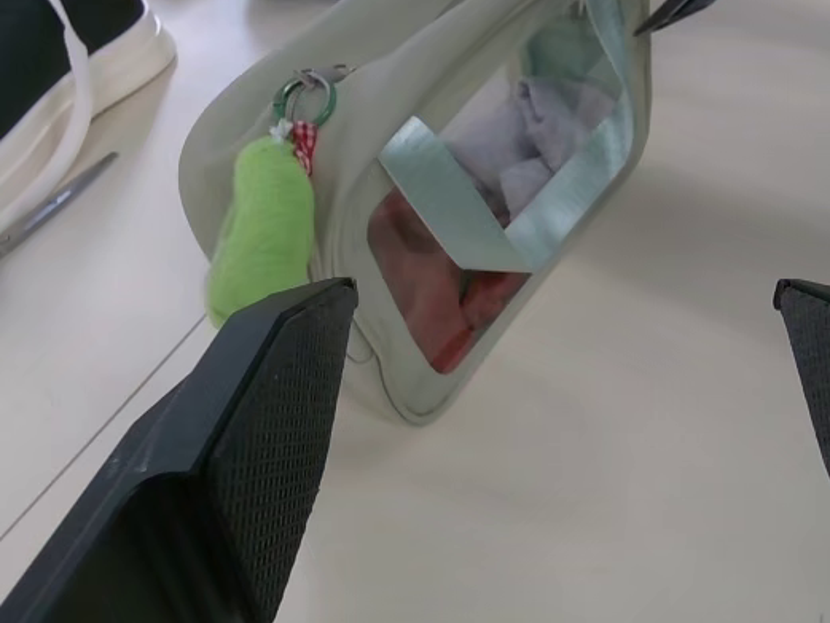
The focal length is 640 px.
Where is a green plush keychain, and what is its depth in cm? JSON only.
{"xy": [266, 236], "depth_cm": 18.7}
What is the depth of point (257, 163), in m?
0.196
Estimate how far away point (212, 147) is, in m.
0.216
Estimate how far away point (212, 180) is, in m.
0.215
